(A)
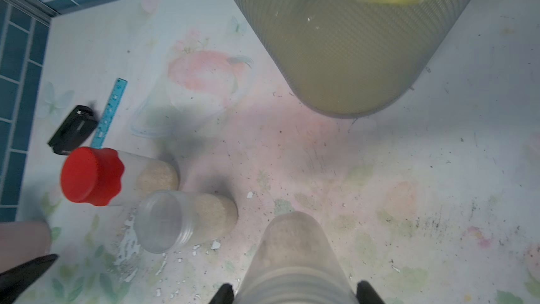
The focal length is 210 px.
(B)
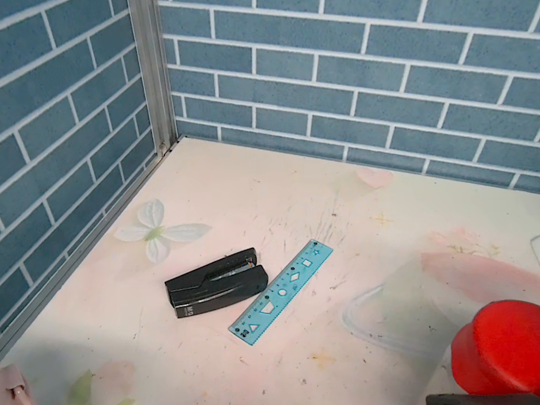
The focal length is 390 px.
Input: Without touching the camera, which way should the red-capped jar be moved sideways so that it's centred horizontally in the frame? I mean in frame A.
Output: Right.
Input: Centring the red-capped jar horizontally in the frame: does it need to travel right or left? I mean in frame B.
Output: Left.
